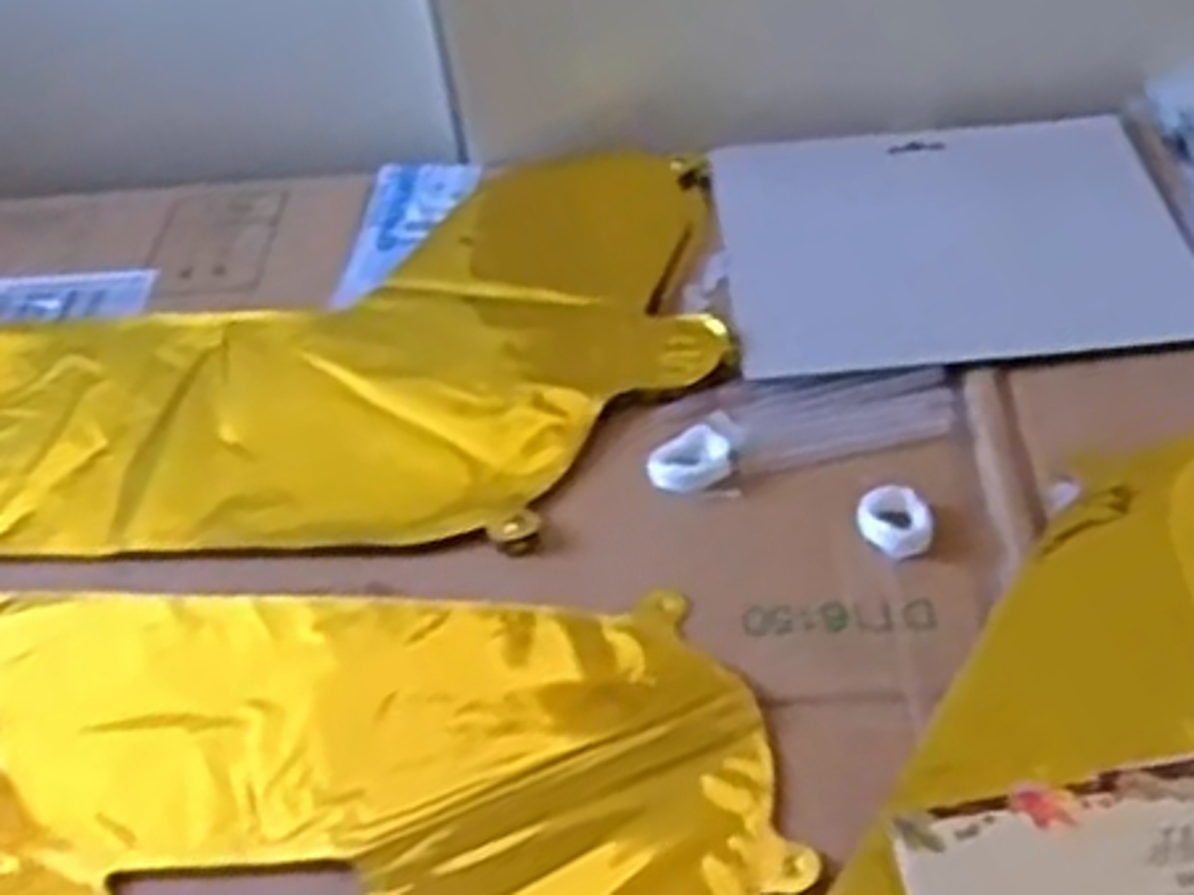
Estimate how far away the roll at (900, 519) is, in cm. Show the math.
Edges: (855, 523), (935, 523)
Real size ≈ 2.8 cm
Size in pixels = 935 − 855 = 80 px
Focal length ≈ 1560 px
Distance from the camera = focal length × real size ÷ size in pixels = 1560 × 2.8 ÷ 80 = 54.6 cm
